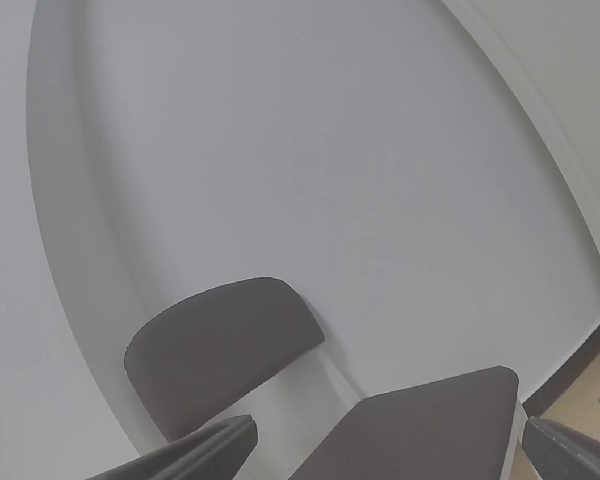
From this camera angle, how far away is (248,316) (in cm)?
57.4

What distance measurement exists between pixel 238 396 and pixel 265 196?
0.46 meters

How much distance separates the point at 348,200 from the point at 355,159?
0.379ft

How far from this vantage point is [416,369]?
655 mm

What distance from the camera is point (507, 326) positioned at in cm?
66.0

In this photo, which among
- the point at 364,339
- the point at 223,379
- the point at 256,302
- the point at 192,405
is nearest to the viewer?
the point at 192,405

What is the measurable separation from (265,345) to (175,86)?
2.459 ft

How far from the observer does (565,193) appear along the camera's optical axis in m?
0.72

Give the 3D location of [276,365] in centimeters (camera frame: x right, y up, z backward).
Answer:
(-5.2, -23.4, -53.8)

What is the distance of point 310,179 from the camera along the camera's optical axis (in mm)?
749

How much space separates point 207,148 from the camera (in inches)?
30.44

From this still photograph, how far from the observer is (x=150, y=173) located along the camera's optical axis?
76.9cm

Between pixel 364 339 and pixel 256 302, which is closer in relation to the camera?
pixel 256 302

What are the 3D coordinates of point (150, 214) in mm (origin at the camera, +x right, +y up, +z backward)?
(-383, 69, -750)

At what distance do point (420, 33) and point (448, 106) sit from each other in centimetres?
30.5

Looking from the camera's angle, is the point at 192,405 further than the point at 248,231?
No

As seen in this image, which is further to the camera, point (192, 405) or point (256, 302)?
point (256, 302)

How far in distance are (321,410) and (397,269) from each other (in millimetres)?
398

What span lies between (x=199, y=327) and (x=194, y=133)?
0.51 metres

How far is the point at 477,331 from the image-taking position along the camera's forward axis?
0.66 m

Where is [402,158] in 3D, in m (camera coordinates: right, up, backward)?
(0.264, 0.227, -0.753)

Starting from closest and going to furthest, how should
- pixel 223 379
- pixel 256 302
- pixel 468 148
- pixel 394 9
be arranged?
pixel 223 379
pixel 256 302
pixel 468 148
pixel 394 9

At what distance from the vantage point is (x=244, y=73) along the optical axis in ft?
2.66
